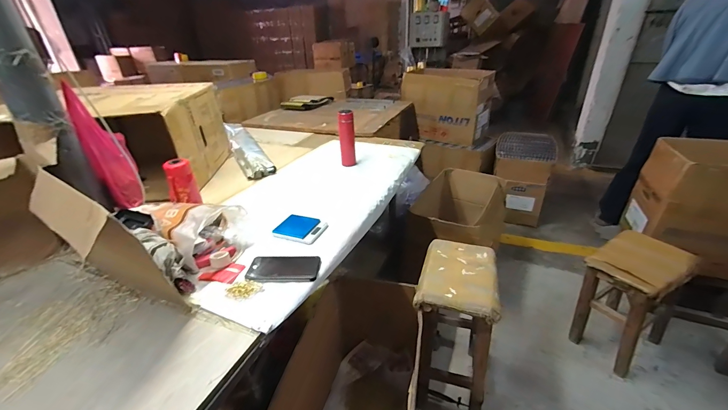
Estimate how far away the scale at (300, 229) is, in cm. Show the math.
Endpoints: (272, 233), (327, 224)
Physical span: about 15.8 cm
Span in pixels = sqrt((327 - 272)^2 + (233 - 224)^2) = 56 px
Focal length: about 310 px
Depth = focal length * physical span / span in pixels = 310 * 15.8 / 56 = 87.5 cm
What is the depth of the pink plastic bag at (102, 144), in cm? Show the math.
Endpoints: (64, 81), (136, 206)
Physical span: about 36.5 cm
Span in pixels = sqrt((136 - 64)^2 + (206 - 81)^2) = 144 px
Depth = focal length * physical span / span in pixels = 310 * 36.5 / 144 = 78.6 cm
